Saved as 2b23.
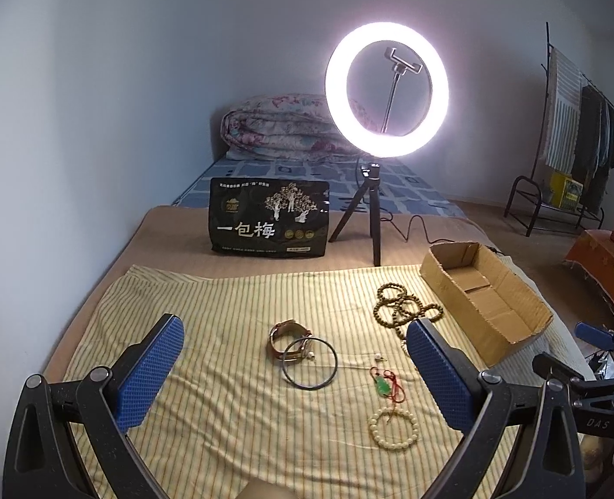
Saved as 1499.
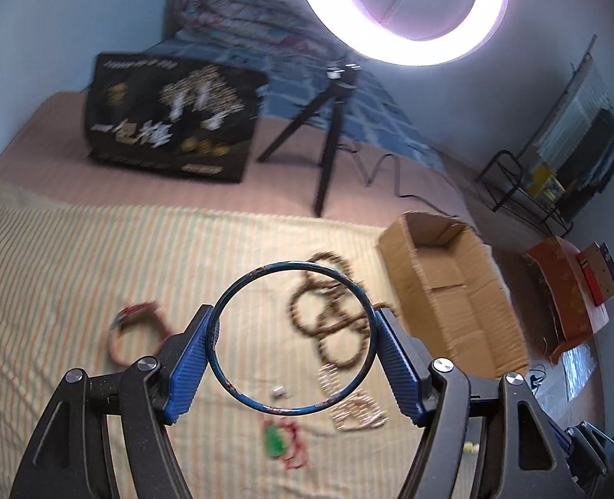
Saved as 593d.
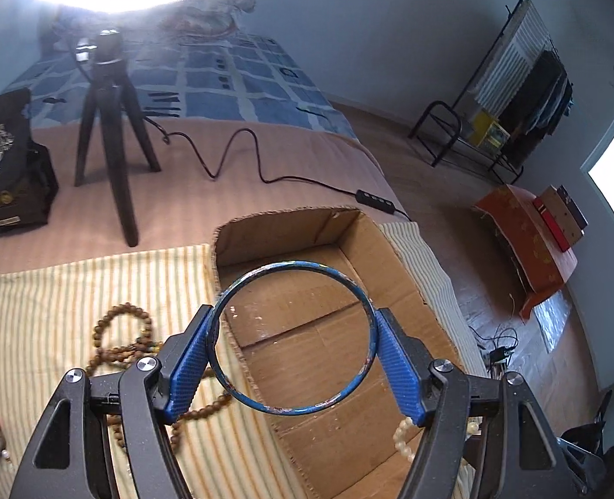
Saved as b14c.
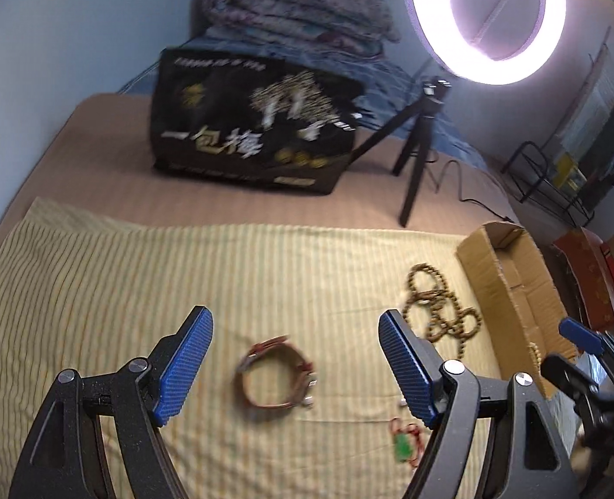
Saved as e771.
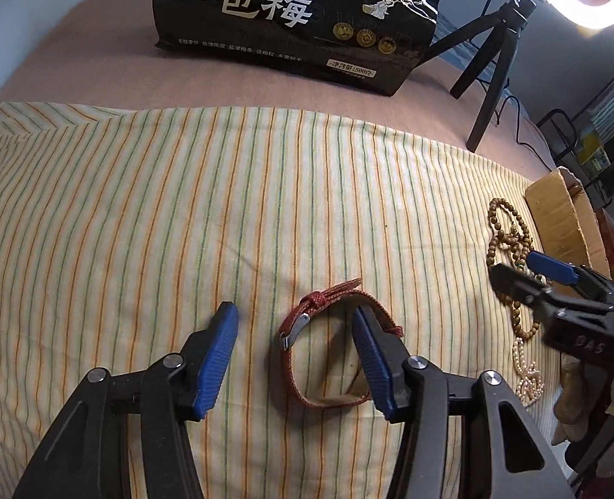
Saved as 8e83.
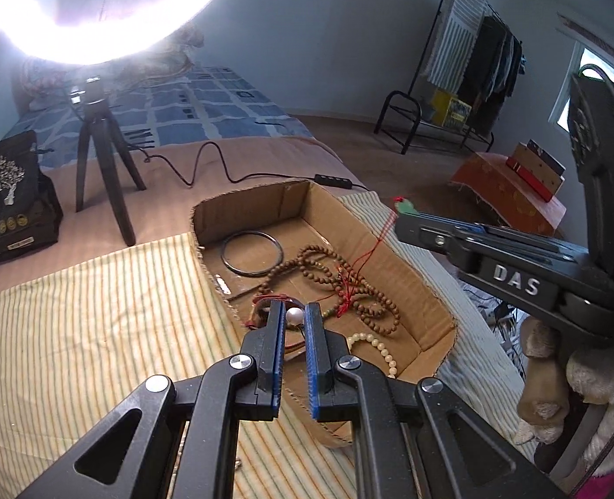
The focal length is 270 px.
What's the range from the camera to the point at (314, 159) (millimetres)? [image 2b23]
1259 mm from the camera.

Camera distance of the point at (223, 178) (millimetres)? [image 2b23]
491 mm or so.

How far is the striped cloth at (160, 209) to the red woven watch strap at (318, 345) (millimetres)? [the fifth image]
About 104 mm, straight-line.

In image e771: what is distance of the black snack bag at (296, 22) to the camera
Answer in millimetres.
Somewhere near 154 mm.

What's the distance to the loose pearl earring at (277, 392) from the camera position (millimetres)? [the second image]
Its depth is about 210 mm.

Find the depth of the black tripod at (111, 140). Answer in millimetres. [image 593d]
Roughly 170 mm from the viewpoint.

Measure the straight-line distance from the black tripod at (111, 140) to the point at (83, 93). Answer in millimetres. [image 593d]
Straight line: 402 mm.

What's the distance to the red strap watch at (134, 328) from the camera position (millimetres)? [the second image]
The camera is 194 mm from the red strap watch at (134, 328).

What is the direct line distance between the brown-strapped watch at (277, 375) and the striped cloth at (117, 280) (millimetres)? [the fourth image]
It's about 166 mm.

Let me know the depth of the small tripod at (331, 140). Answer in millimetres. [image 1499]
I'd say 317 mm.

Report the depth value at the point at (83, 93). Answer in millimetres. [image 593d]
Looks like 334 mm.

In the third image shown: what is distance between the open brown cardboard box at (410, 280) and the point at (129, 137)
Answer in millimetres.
Estimated: 415 mm.

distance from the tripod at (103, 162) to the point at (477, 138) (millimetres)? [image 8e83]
Best guess: 2967 mm.

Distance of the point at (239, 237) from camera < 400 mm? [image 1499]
Yes

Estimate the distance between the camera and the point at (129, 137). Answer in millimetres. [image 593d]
Close to 307 mm.

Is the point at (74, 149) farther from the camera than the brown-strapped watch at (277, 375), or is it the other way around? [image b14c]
The point at (74, 149), I'd say.

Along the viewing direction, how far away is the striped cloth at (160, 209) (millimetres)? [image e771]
122 mm, roughly.

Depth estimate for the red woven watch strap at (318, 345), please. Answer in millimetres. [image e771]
The camera is 124 mm from the red woven watch strap at (318, 345).

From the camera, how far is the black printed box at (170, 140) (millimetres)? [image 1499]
Close to 274 mm.

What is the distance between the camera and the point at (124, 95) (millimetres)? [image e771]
I'd say 139 mm.

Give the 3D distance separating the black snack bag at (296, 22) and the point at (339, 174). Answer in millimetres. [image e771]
Estimated: 131 mm.

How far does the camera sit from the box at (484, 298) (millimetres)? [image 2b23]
Estimated at 449 mm.

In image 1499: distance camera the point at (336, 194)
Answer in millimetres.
About 411 mm from the camera.

